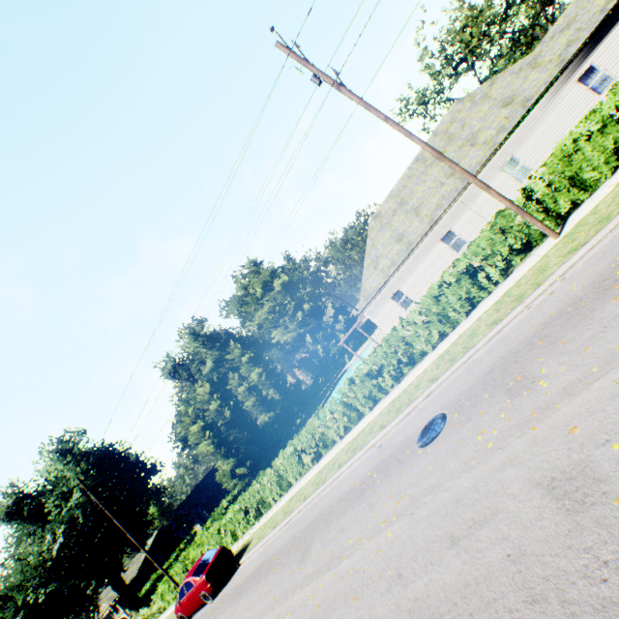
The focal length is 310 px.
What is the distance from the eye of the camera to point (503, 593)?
361 centimetres

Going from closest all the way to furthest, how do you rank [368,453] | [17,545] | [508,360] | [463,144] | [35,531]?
[508,360]
[368,453]
[463,144]
[35,531]
[17,545]

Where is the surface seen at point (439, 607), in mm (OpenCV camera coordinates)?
(1760, 4037, 4188)

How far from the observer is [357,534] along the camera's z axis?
7535 mm

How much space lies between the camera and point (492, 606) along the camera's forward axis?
3.60 m

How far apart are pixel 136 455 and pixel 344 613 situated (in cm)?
5474

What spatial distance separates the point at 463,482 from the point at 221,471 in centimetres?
3587

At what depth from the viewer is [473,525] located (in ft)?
15.4

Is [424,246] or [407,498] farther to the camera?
[424,246]

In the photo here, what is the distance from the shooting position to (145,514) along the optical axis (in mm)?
40688

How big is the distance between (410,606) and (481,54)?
4751cm

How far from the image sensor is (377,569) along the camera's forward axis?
233 inches

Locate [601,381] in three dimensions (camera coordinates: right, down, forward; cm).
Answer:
(429, 106, 455)

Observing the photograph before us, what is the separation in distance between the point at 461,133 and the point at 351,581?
24.2 metres

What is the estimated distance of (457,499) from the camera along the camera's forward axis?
5379mm

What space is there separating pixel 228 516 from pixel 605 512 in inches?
865

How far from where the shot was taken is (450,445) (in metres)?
6.81

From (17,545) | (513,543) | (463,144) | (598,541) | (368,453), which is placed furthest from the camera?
(17,545)

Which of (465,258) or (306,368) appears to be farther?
(306,368)

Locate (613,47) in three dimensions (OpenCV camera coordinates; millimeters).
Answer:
(15141, -13023, 15406)

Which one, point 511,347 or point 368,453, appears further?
point 368,453

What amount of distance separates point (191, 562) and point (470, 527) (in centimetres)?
2593

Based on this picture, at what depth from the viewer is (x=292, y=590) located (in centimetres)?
839
